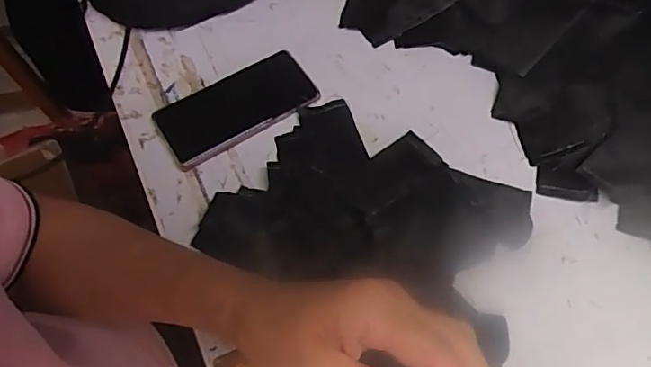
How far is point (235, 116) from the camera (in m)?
0.525
